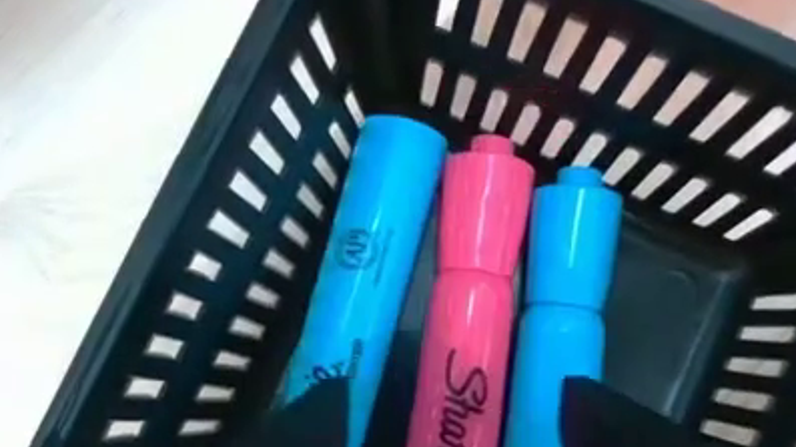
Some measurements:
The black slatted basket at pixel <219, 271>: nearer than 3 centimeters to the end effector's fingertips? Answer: nope
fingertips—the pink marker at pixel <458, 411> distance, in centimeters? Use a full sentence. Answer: The gap from the gripper tips to the pink marker at pixel <458, 411> is around 0.4 centimeters.
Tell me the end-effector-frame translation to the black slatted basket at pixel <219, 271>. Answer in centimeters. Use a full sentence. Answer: Using the gripper's own axes, the move from the fingertips to the black slatted basket at pixel <219, 271> is 4.1 centimeters to the left, 2.2 centimeters up and 0.7 centimeters forward.
